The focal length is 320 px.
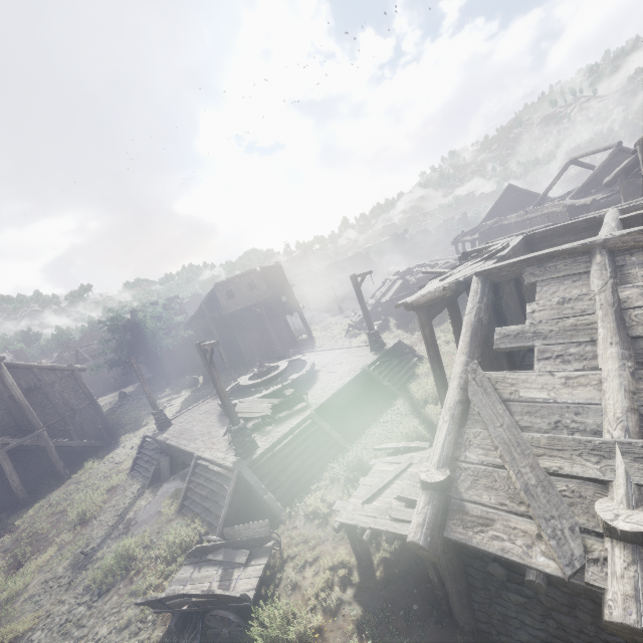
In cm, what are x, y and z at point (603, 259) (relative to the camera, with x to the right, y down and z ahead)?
(562, -123, 641)

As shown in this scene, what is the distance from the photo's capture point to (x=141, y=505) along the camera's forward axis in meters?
15.0

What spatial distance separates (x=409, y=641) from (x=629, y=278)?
26.5 feet

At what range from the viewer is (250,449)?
41.4 feet

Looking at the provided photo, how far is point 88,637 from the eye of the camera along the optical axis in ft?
29.6

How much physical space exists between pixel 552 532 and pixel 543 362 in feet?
9.51

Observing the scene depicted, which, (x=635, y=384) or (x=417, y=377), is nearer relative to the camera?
(x=635, y=384)

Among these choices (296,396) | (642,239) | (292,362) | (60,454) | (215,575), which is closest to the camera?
(642,239)

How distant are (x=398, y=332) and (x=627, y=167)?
16935 millimetres

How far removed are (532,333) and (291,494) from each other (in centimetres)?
936

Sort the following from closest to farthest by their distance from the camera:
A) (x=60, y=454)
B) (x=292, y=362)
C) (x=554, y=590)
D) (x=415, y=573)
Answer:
1. (x=554, y=590)
2. (x=415, y=573)
3. (x=292, y=362)
4. (x=60, y=454)

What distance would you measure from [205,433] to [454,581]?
13.7m

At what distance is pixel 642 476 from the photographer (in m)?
4.05

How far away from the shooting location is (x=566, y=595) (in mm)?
4680

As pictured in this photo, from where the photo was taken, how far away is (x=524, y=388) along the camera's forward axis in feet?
19.3

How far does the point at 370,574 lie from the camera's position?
306 inches

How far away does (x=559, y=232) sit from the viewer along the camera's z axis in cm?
1076

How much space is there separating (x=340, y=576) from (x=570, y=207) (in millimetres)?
29671

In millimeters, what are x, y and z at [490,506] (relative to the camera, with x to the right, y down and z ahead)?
(2620, 2869, 4977)

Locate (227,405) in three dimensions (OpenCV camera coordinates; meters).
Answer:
(-3.64, 3.25, 12.45)

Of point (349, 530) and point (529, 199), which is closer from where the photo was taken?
point (349, 530)

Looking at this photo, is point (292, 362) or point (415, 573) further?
point (292, 362)

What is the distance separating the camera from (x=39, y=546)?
15.1 m
